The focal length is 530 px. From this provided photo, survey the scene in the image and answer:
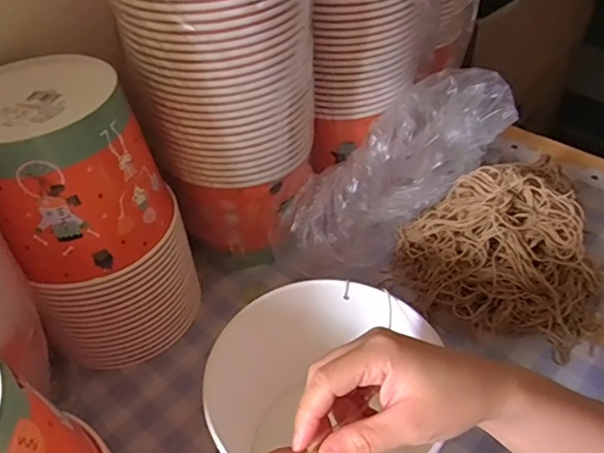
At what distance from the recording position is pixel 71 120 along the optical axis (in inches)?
15.70

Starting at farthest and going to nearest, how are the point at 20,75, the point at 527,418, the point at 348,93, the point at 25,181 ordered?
1. the point at 348,93
2. the point at 20,75
3. the point at 25,181
4. the point at 527,418

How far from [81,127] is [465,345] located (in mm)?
401

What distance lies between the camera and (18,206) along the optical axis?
39.2 cm

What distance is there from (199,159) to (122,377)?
0.747ft

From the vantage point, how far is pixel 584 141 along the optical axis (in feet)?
7.945

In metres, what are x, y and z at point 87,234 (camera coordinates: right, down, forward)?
(-0.169, 0.006, 0.418)

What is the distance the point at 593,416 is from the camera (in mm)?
331

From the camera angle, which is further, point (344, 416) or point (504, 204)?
point (504, 204)

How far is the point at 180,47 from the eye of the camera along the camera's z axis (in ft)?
1.356

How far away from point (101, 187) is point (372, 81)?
314mm

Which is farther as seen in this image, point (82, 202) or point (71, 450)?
point (82, 202)

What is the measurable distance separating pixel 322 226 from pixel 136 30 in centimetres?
25.3

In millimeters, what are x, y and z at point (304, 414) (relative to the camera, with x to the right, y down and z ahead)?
(1, 99, 280)

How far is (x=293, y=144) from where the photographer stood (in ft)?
1.675

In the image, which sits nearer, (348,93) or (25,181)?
(25,181)

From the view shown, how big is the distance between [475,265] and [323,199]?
0.168 metres

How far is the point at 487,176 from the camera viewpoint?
0.569 meters

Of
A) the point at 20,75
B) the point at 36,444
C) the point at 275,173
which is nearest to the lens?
the point at 36,444

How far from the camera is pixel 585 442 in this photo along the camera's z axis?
32.6 centimetres

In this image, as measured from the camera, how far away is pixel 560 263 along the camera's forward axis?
55.2 centimetres

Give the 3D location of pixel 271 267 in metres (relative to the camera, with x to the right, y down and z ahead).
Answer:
(-0.036, 0.047, 0.614)

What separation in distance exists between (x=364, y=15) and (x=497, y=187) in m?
0.223
